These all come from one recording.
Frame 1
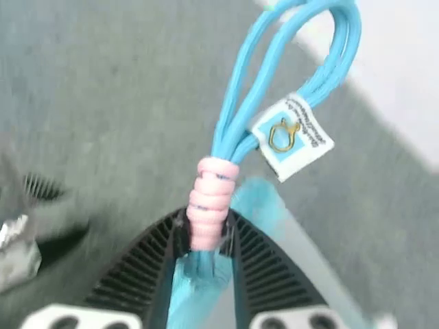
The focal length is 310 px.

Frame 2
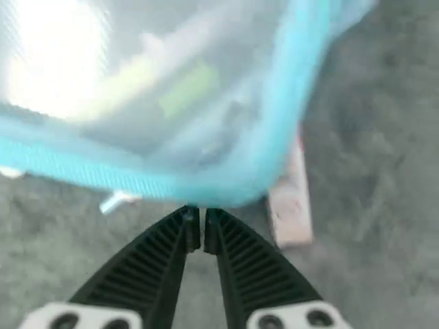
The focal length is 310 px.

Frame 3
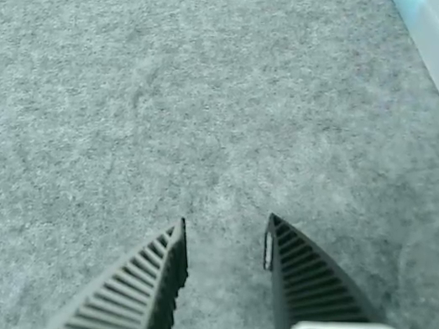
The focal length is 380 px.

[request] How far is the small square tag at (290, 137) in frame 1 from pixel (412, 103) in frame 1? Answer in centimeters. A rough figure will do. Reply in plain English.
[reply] The small square tag at (290, 137) in frame 1 and pixel (412, 103) in frame 1 sit about 34 centimeters from each other.
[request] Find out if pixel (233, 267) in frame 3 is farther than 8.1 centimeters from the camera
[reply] Yes
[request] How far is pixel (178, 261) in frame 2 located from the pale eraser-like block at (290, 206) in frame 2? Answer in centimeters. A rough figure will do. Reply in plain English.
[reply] Measured point to point, pixel (178, 261) in frame 2 and the pale eraser-like block at (290, 206) in frame 2 are 5 centimeters apart.
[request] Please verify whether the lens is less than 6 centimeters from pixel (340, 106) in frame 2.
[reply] No
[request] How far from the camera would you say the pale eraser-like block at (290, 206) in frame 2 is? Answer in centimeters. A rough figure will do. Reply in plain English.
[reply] The z-distance from the camera to the pale eraser-like block at (290, 206) in frame 2 is 13 centimeters.
